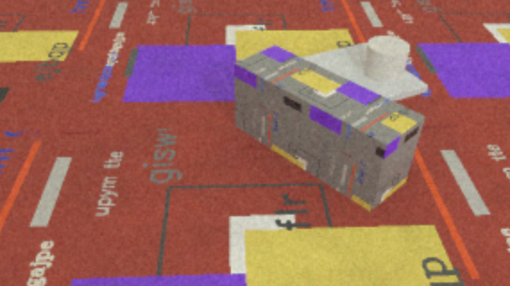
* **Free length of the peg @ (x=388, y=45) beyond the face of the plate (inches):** 1.4 in
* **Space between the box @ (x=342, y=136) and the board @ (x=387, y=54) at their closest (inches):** 2.3 in
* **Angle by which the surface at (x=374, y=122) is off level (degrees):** 0°
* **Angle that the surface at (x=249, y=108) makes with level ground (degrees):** 90°
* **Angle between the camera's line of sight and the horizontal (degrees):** 38°
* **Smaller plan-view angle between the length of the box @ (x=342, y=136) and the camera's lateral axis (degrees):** 46°
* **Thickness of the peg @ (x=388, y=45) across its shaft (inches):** 1.9 in
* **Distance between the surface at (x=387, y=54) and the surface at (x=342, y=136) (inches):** 7.6 in
